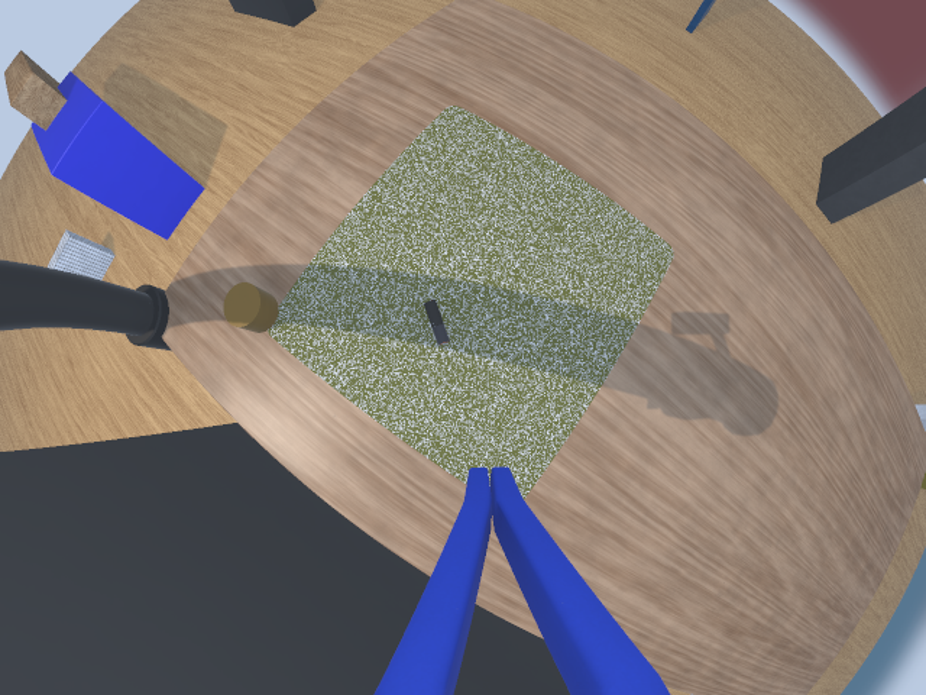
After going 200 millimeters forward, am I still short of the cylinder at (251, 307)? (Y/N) Y.
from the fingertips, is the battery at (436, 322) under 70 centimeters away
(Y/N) Y.
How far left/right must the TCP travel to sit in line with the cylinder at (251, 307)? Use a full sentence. Laterally, the cylinder at (251, 307) lies away from the gripper tips by 24.7 centimeters to the left.
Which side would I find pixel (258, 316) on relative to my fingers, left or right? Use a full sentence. With the gripper as reference, pixel (258, 316) sits to the left.
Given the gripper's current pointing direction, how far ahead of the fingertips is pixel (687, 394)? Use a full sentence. The fingertips would draw level with pixel (687, 394) after a forward move of 29.3 centimeters.
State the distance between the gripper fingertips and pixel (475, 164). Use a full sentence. Right now, pixel (475, 164) is 43.4 centimeters from the gripper tips.
